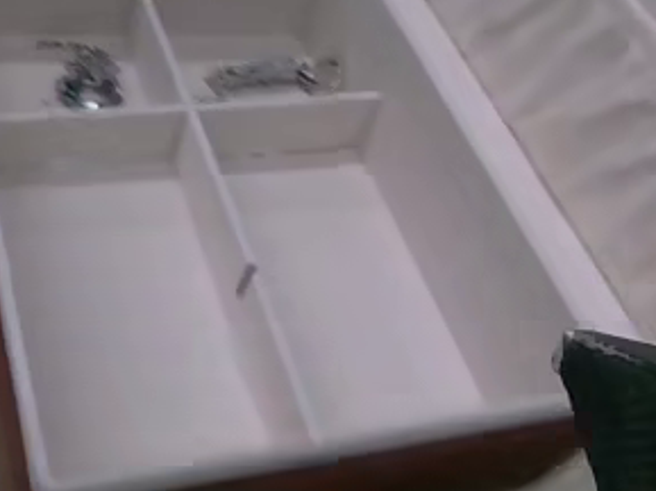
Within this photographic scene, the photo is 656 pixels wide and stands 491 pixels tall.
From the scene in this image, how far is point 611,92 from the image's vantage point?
11.46 inches

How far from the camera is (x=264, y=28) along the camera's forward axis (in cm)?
38.3

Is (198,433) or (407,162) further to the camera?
(407,162)

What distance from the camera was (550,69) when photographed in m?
0.311

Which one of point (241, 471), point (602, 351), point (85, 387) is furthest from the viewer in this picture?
point (85, 387)

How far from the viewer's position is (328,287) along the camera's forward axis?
30.5 centimetres

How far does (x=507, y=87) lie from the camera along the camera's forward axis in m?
0.324

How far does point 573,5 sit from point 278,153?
11.2cm

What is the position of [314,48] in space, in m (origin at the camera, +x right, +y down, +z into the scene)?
(-0.007, -0.082, 0.380)

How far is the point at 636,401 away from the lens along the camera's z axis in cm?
9.4

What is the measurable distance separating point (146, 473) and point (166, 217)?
12.8cm

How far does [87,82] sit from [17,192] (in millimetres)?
63

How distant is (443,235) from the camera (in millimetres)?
315

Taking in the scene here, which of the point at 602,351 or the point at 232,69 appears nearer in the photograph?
the point at 602,351

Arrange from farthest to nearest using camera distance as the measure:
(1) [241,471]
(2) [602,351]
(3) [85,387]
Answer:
(3) [85,387], (1) [241,471], (2) [602,351]

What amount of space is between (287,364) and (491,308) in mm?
78

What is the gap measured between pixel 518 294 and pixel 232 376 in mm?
94

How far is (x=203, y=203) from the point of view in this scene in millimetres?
303

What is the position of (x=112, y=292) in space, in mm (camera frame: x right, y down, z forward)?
(-69, 15, 278)

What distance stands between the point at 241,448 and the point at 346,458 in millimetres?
47

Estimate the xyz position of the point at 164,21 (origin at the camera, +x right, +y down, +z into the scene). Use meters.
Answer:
(-0.067, -0.091, 0.360)

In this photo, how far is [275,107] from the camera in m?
0.324

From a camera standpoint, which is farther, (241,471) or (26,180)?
(26,180)
